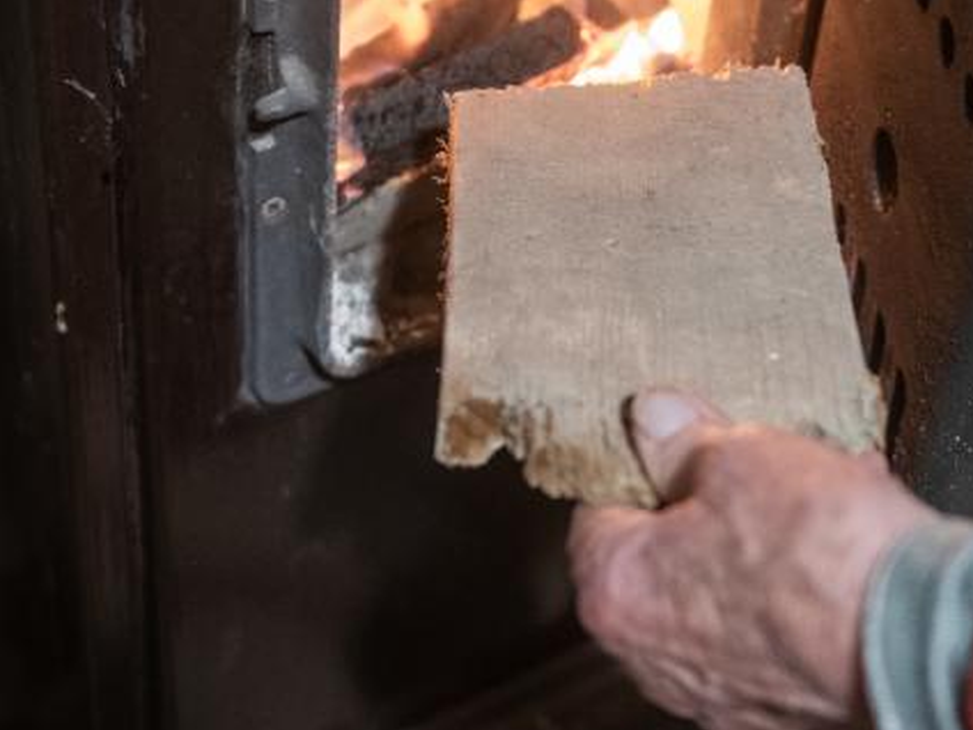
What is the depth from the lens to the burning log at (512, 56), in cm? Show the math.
Edge pixels: (353, 145), (582, 37)
Actual size across the view ≈ 12.3 cm
Size in the image = √((582 - 353)² + (145 - 37)²) = 253 px
Focal length ≈ 2230 px
Distance from the camera = focal length × actual size / size in the image = 2230 × 12.3 / 253 = 108.4 cm
